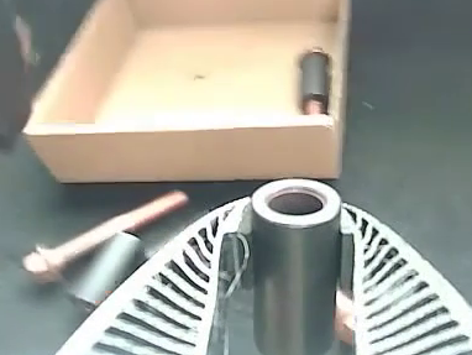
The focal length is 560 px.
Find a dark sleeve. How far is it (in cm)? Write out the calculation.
Position in the image: (294, 271)
Opposite edges: (252, 270), (339, 270)
Apparent span = 339 - 252 = 87 px
Physical span ≈ 1.9 cm
Distance = focal length · physical span / apparent span = 560 · 1.9 / 87 = 12.2 cm
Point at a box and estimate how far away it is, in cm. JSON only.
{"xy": [190, 151], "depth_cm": 28.0}
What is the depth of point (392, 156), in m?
0.301
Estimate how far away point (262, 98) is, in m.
0.341
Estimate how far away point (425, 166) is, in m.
0.294
